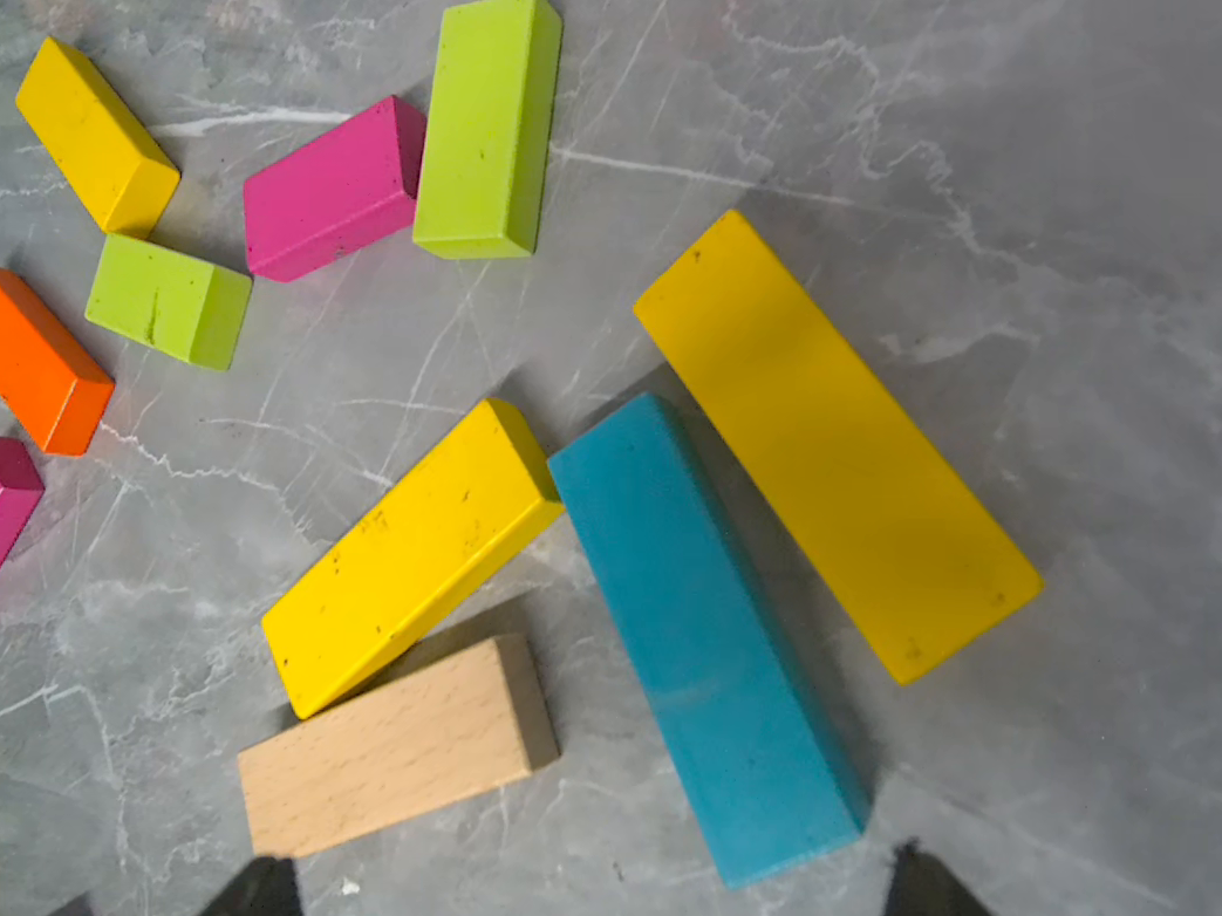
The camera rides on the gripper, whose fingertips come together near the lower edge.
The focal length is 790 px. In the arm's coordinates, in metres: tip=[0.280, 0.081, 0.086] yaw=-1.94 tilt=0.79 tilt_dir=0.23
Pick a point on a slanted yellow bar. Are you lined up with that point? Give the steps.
Slanted yellow bar: pixel (405, 558)
Spot straight below the gripper: (727, 792)
Offset right in the image ≈ -0.081 m
Offset up in the image ≈ 0.043 m
Image right, in the arm's axes = (cos(yaw), sin(yaw)) = (cos(-1.94), sin(-1.94)) = (-0.361, -0.933)
Image up, in the arm's axes = (-sin(yaw), cos(yaw)) = (0.933, -0.361)
Move = offset right * image right + offset up * image up = -0.081 * (-0.361, -0.933) + 0.043 * (0.933, -0.361) = (0.069, 0.060) m
Target = tip + move = (0.280, 0.081) + (0.069, 0.060) = (0.349, 0.141) m
Distance to move = sqrt(0.069^2 + 0.060^2) = 0.091 m
Lined up (within 0.02 m)? 0.091 >= 0.02, so no
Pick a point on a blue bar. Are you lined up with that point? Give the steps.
Blue bar: pixel (704, 636)
Spot straight below the gripper: (727, 792)
Offset right in the image ≈ -0.004 m
Offset up in the image ≈ 0.027 m
Image right, in the arm's axes = (cos(yaw), sin(yaw)) = (cos(-1.94), sin(-1.94)) = (-0.361, -0.933)
Image up, in the arm's axes = (-sin(yaw), cos(yaw)) = (0.933, -0.361)
Move = offset right * image right + offset up * image up = -0.004 * (-0.361, -0.933) + 0.027 * (0.933, -0.361) = (0.027, -0.006) m
Target = tip + move = (0.280, 0.081) + (0.027, -0.006) = (0.307, 0.075) m
Distance to move = sqrt(0.027^2 + (-0.006)^2) = 0.028 m
Lined up (within 0.02 m)? 0.028 >= 0.02, so no
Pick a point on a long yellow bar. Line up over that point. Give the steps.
Long yellow bar: pixel (833, 446)
Spot straight below the gripper: (727, 792)
Offset right in the image ≈ 0.022 m
Offset up in the image ≈ 0.061 m
Image right, in the arm's axes = (cos(yaw), sin(yaw)) = (cos(-1.94), sin(-1.94)) = (-0.361, -0.933)
Image up, in the arm's axes = (-sin(yaw), cos(yaw)) = (0.933, -0.361)
Move = offset right * image right + offset up * image up = 0.022 * (-0.361, -0.933) + 0.061 * (0.933, -0.361) = (0.049, -0.043) m
Target = tip + move = (0.280, 0.081) + (0.049, -0.043) = (0.329, 0.038) m
Distance to move = sqrt(0.049^2 + (-0.043)^2) = 0.065 m
Lined up to begin with (within 0.02 m)? 0.065 >= 0.02, so no
